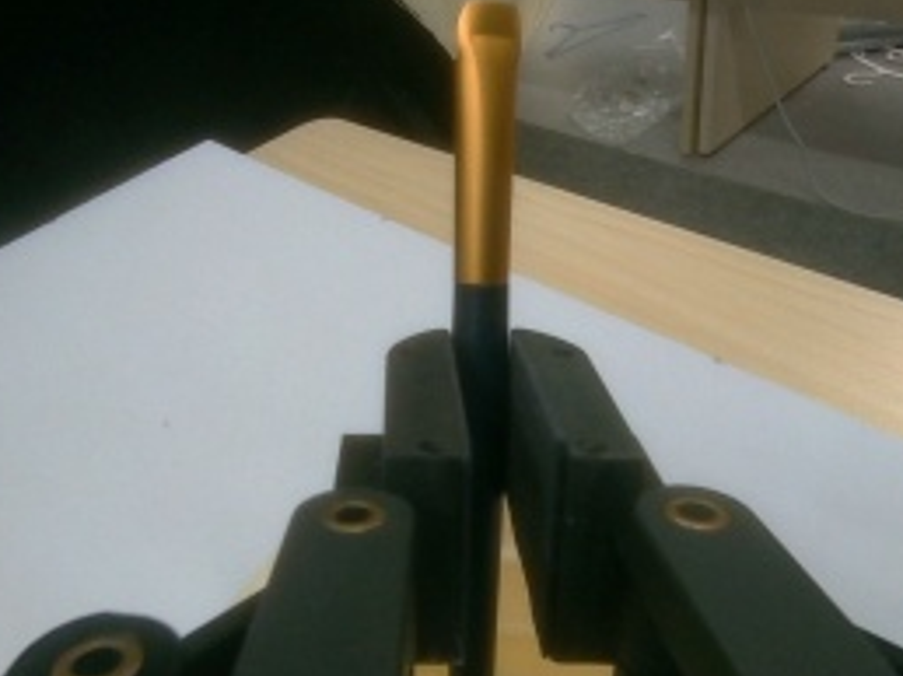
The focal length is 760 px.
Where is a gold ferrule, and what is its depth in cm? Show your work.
Location: (488, 36)
Endpoints: (477, 282), (490, 2)
Apparent span = √((490 - 477)² + (282 - 2)²) = 280 px
Physical span ≈ 3.1 cm
Distance from the camera = focal length × physical span / apparent span = 760 × 3.1 / 280 = 8.4 cm
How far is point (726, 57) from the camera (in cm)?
154.4
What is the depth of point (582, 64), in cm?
211.1
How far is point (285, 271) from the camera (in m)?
0.398
